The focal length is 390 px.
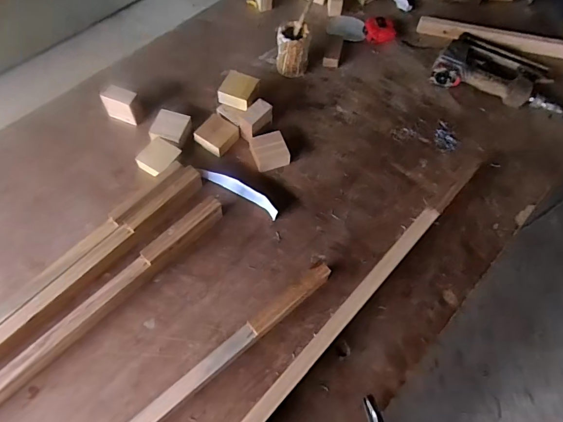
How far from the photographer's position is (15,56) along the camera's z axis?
5.357 feet

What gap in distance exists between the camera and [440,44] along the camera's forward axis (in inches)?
33.33

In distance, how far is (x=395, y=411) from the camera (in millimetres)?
1187

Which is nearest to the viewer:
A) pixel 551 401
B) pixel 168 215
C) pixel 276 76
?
pixel 168 215

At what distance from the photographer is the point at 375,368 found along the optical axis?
0.56 metres

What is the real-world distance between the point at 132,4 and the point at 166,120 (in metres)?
1.46

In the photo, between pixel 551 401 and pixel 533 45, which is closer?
pixel 533 45

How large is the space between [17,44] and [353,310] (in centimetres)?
179.5

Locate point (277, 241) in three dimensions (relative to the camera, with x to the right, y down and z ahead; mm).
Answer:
(-7, 52, 662)

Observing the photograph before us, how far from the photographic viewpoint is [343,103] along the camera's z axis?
79.1 centimetres

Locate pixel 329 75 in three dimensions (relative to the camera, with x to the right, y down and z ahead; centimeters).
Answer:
(10.2, -28.7, 81.7)

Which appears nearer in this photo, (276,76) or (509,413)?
(276,76)

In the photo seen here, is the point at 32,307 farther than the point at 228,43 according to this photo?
No

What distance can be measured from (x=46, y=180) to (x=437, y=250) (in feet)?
2.27

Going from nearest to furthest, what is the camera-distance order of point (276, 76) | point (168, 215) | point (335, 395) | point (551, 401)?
point (335, 395), point (168, 215), point (276, 76), point (551, 401)

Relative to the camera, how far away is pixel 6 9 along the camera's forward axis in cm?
150.7

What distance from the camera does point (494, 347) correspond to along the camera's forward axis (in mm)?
1256

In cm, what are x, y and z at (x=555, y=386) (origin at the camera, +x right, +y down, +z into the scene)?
(85.4, 54.7, 120.3)

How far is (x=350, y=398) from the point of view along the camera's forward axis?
1.798ft

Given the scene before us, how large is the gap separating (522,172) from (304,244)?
42.8 cm

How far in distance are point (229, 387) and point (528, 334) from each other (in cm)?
114.3

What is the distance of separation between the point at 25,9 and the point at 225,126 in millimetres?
1388

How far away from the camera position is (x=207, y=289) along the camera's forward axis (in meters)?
0.62
